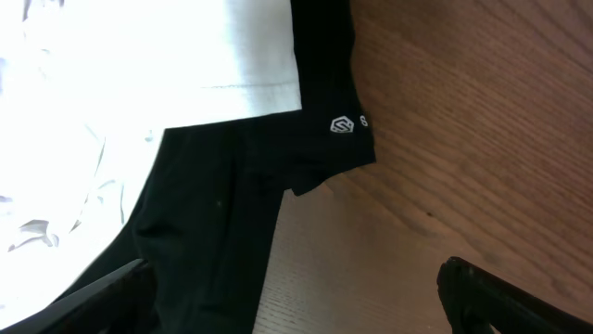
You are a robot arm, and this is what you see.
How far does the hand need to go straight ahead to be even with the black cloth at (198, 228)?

11.9 cm or so.

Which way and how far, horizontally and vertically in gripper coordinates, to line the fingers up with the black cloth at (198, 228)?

It's 7.8 cm to the left and 7.4 cm down in the gripper's frame.

